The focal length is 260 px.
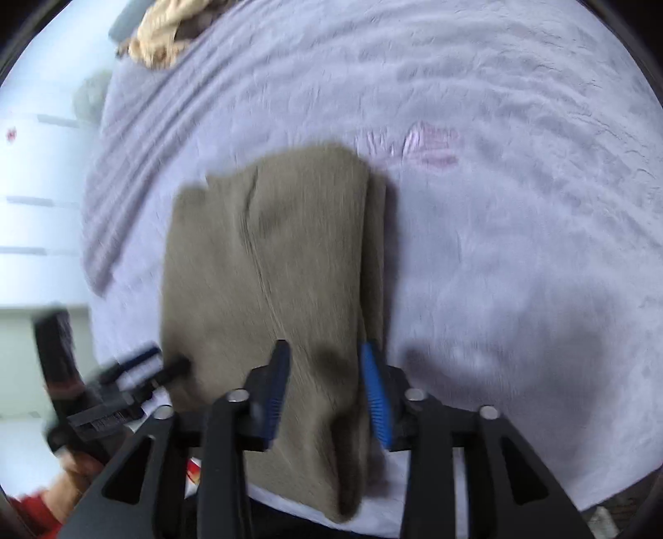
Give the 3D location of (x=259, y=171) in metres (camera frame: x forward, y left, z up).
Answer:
(0.191, 0.055, 0.091)

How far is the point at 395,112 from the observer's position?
16.3cm

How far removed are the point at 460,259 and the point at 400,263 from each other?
39 millimetres

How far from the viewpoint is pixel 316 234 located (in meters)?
0.159

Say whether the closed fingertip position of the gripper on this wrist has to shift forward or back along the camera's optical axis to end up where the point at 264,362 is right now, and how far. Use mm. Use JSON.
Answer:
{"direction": "forward", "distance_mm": 29}

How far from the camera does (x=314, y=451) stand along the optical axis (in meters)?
0.135

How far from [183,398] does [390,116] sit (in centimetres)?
30.9

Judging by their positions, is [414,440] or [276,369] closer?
[414,440]

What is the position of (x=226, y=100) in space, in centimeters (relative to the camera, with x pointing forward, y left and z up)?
(27.1, 14.1, 25.5)

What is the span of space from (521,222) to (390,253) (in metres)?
0.090

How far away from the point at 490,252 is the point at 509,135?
3.35 inches

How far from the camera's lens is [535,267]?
11.1cm

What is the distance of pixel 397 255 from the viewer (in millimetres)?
162

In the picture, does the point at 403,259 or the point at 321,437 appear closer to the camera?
the point at 321,437

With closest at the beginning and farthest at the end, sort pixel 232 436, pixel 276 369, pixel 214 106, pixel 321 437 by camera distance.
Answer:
1. pixel 232 436
2. pixel 276 369
3. pixel 321 437
4. pixel 214 106

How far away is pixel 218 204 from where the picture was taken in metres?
0.216

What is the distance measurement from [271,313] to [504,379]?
0.493 feet

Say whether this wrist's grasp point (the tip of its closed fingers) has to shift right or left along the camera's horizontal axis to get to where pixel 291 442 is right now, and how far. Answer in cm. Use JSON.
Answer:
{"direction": "left", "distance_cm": 2.5}

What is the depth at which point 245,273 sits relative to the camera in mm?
176

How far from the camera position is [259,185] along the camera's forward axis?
184mm

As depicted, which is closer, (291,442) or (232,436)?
(232,436)

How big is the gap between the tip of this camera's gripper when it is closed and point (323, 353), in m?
0.014

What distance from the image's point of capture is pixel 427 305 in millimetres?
146

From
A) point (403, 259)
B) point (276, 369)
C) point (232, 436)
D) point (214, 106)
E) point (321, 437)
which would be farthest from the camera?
point (214, 106)

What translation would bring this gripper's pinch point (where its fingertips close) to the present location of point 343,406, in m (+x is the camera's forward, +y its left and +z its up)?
(0.008, -0.009, -0.037)

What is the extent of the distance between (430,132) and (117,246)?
0.651 metres

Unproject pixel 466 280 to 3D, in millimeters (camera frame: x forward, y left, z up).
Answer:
(135, -83, 1)
